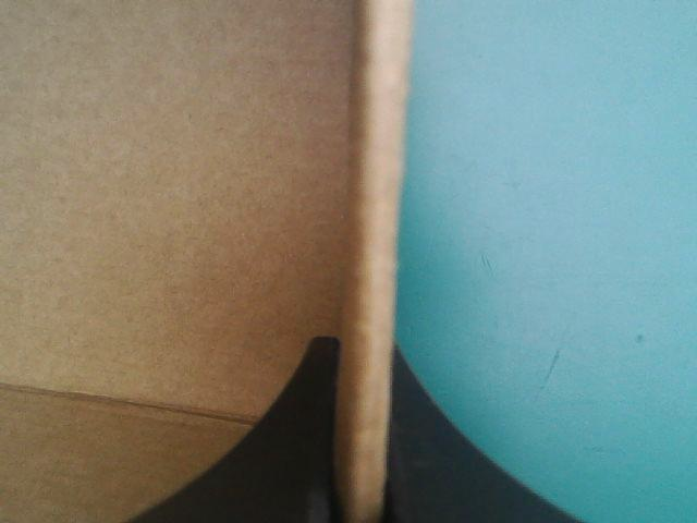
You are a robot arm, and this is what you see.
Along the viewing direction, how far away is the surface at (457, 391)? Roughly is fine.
248 mm
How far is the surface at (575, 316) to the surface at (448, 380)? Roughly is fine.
64 mm
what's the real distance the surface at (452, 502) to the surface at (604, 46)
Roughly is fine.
230 mm
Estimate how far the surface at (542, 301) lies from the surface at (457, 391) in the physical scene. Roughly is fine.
56 mm
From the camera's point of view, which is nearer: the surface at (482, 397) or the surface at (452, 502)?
the surface at (452, 502)
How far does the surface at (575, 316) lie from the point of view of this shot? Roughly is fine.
241 mm
